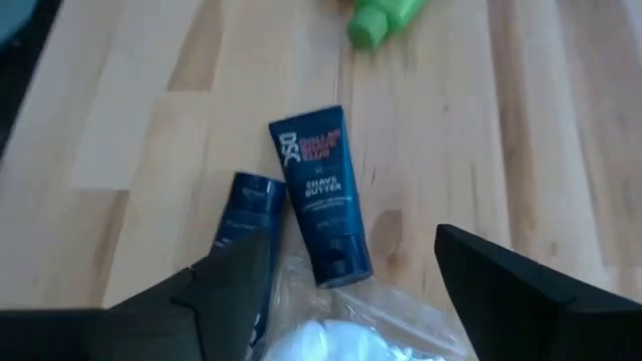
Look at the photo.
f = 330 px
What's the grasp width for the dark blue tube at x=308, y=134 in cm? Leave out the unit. 3.3
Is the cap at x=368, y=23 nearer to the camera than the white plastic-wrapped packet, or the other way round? white plastic-wrapped packet
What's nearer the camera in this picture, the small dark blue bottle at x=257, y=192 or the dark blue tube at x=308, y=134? small dark blue bottle
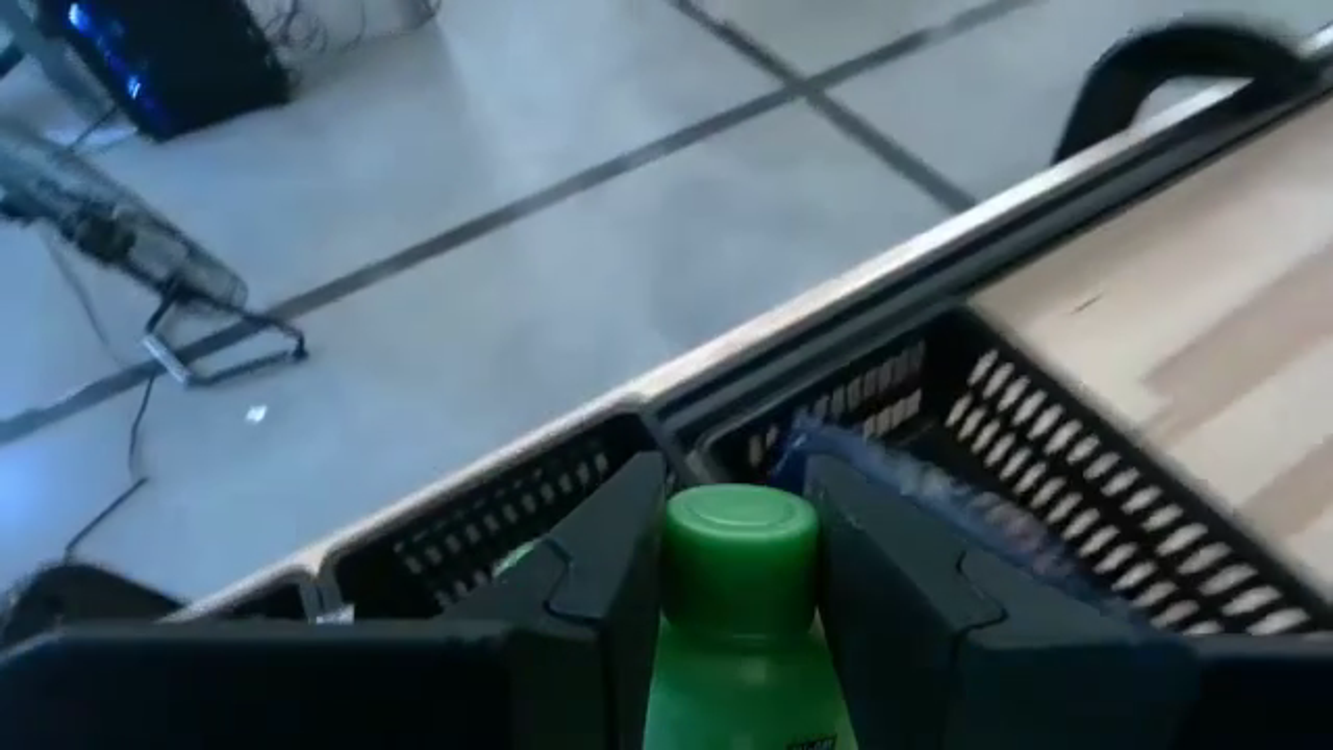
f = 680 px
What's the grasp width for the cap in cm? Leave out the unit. 1.9
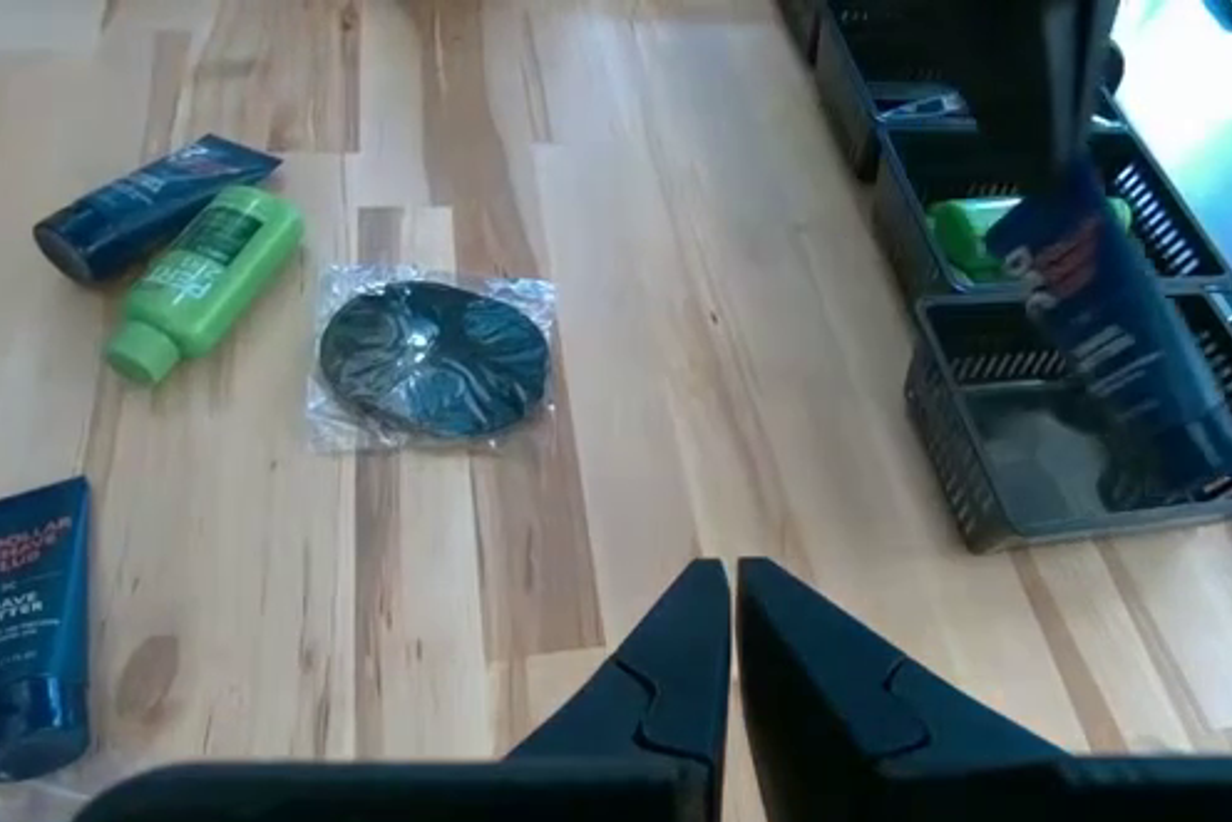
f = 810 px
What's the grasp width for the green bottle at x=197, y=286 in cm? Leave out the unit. 3.9
